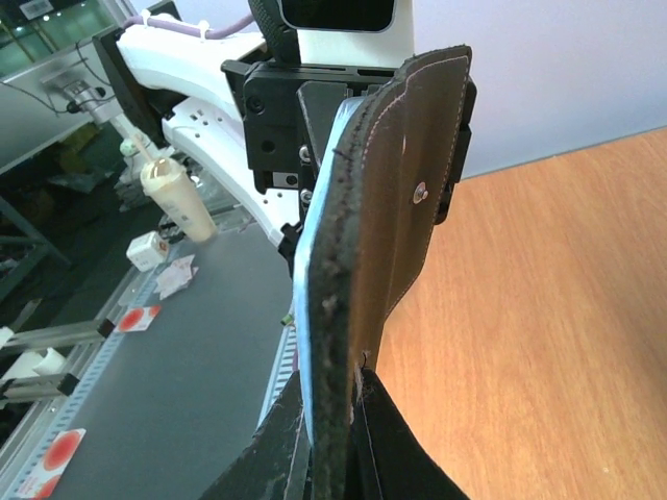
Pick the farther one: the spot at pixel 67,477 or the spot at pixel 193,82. The spot at pixel 67,477
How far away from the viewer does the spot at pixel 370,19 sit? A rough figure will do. 6 in
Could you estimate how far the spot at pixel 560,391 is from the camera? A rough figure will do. 15 in
